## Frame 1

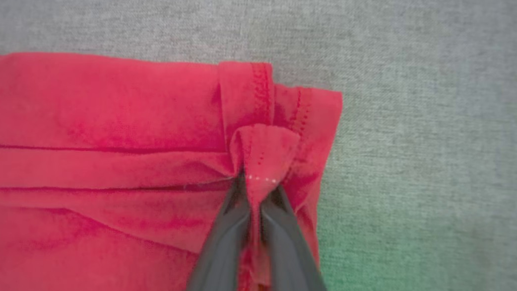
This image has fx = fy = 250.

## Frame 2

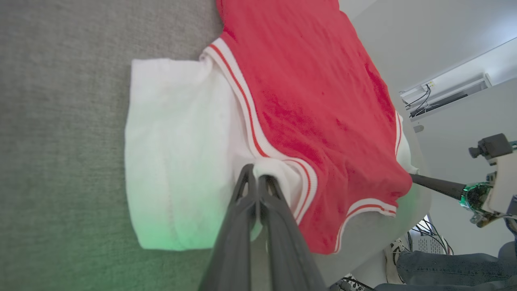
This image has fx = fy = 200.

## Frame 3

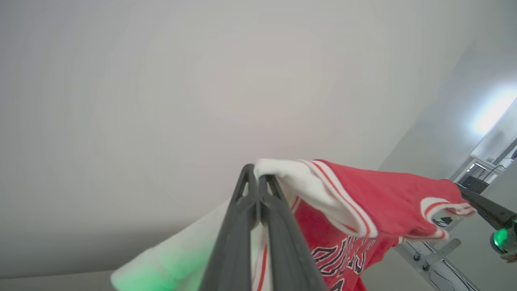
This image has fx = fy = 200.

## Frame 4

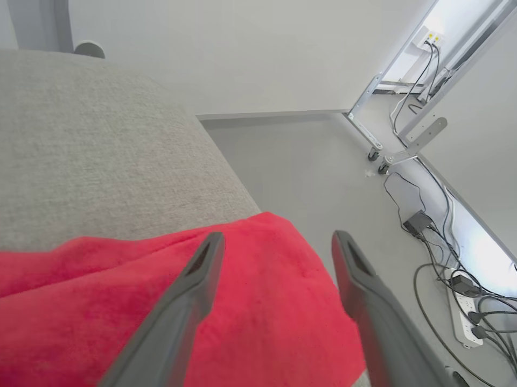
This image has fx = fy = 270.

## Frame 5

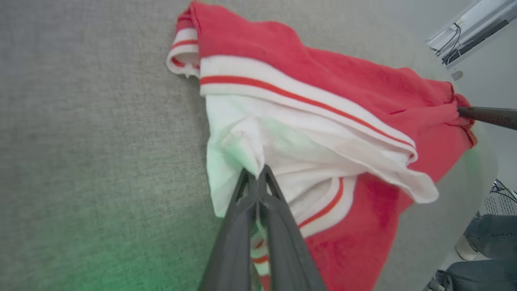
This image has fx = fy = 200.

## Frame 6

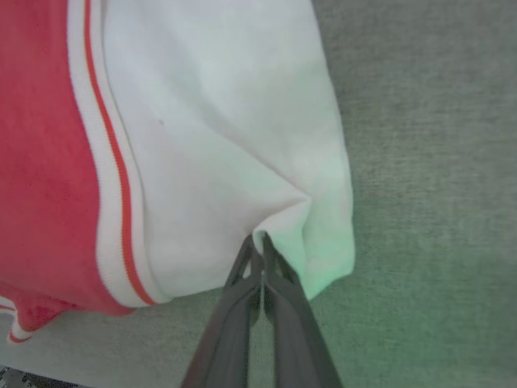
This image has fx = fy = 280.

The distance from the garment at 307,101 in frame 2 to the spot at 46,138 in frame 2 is 17 cm.
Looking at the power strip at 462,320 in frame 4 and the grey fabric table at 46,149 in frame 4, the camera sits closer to the grey fabric table.
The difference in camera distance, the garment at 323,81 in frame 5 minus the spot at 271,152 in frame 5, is 3 cm.
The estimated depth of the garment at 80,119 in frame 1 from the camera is 10 cm.
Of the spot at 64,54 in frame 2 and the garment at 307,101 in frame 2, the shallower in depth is the spot at 64,54 in frame 2.
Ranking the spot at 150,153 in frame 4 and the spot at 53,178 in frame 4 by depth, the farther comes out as the spot at 150,153 in frame 4.
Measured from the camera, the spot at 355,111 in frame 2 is 25 cm away.
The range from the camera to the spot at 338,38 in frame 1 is 11 cm.
